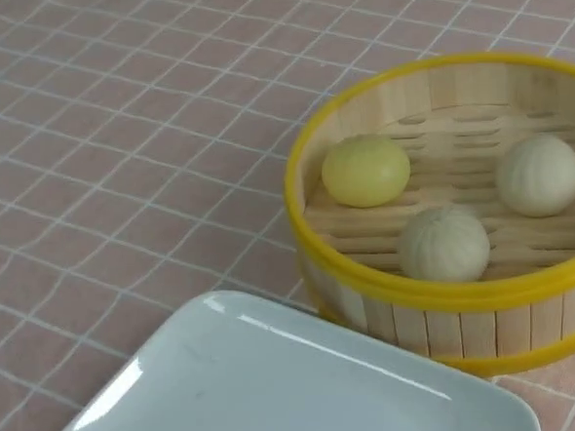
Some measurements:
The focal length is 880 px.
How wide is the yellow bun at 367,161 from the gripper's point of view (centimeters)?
About 5.5 cm
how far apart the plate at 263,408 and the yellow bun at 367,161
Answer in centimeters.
About 16.4 cm
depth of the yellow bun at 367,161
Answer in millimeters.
About 539 mm
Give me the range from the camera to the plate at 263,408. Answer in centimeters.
About 49.1 cm
